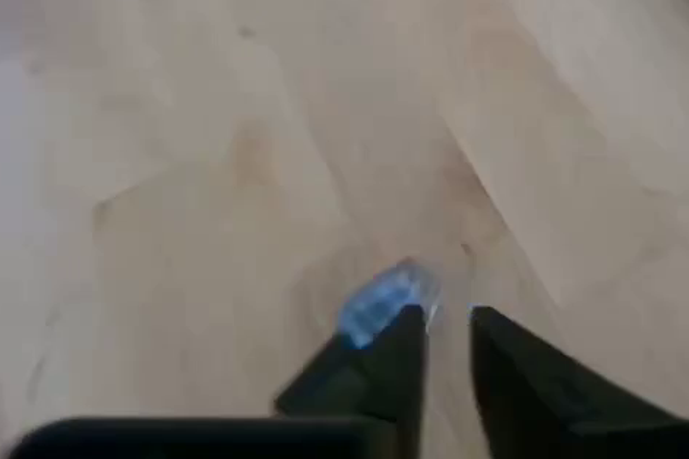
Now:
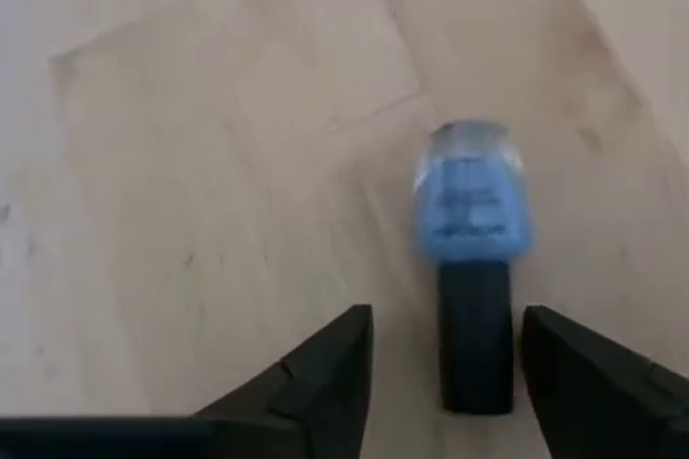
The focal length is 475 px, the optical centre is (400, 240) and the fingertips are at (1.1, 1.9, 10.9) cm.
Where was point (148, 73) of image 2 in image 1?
[161, 215]
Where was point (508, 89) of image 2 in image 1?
[412, 220]
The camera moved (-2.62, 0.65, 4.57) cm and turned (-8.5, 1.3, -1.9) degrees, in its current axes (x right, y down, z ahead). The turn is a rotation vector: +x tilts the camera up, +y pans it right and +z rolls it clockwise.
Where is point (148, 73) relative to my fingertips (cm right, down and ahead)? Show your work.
In image 1: (161, 215)
Lens distortion: small
Without the rotation = (161, 215) rotated by (8.5, -1.3, 1.9) degrees = (144, 134)
Parallax in y = 134 - 73 = 61 px
Pixels from centre = 134 - 240 = -106 px
Depth = (focal length * move down - pixels from centre * move ahead) / parallax = (475 * 0.65 - (-106) * 4.57) / 61 = (308.75 - (-484.42)) / 61 = 793.17 / 61 = 13.0 cm
Right of the camera = (x - centre x) * depth / focal length = (148 - 400) * 13.0 / 475 = -6.9 cm
Down from the camera = (y - centre y) * depth / focal length = (73 - 240) * 13.0 / 475 = -4.6 cm
From the fingertips = (right, down, depth) - fingertips = (-6.9, -4.6, 13.0) - (1.1, 1.9, 10.9) = (-8.0, -6.5, 2.1) cm
Between the fingers? no
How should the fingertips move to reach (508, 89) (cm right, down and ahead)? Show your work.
In image 1: (412, 220)
Lens distortion: small
Without the rotation = (412, 220) rotated by (8.5, -1.3, 1.9) degrees = (403, 149)
Parallax in x = 403 - 508 = -105 px
Pixels from centre = 403 - 400 = 3 px
Depth = (focal length * move right - pixels from centre * move ahead) / parallax = (475 * (-2.62) - 3 * 4.57) / (-105) = (-1244.5 - 13.71) / (-105) = -1258.21 / (-105) = 12.0 cm
Right of the camera = (x - centre x) * depth / focal length = (508 - 400) * 12.0 / 475 = 2.7 cm
Down from the camera = (y - centre y) * depth / focal length = (89 - 240) * 12.0 / 475 = -3.8 cm
From the fingertips = (right, down, depth) - fingertips = (2.7, -3.8, 12.0) - (1.1, 1.9, 10.9) = (1.6, -5.7, 1.1) cm
Between the fingers? no
